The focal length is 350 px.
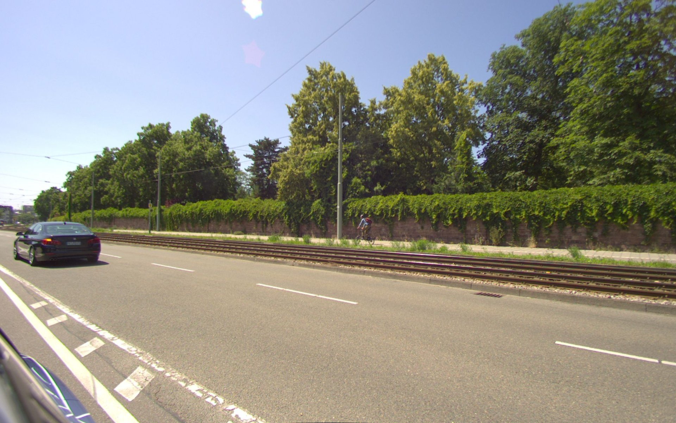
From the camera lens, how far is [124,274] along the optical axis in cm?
921

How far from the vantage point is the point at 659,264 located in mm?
11077

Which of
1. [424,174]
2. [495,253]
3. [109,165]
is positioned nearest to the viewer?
[495,253]

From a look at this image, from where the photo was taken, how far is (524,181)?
27845 mm

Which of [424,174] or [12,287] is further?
[424,174]

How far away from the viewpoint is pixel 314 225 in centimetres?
2845

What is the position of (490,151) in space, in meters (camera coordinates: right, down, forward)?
(12.44, -4.50, 27.59)

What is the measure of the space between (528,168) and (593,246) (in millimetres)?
10611

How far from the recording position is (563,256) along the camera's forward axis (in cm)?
1296

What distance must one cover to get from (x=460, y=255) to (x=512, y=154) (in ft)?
50.8

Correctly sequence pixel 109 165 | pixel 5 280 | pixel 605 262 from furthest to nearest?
pixel 109 165 > pixel 605 262 > pixel 5 280

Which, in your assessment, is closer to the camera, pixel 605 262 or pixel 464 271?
pixel 464 271

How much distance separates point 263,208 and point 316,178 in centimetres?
744

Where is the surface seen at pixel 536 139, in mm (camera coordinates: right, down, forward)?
(14257, -4795, 24641)

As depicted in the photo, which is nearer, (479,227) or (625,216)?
(625,216)

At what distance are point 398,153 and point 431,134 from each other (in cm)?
307

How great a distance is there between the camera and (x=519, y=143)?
25.2m

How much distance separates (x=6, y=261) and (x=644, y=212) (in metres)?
25.1

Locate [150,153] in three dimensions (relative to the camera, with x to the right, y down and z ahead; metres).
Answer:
(-28.41, -8.53, 54.81)

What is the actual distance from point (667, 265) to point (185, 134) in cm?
5124

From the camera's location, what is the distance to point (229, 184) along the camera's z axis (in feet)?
174

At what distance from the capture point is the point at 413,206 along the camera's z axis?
876 inches

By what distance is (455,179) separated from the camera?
2398 centimetres
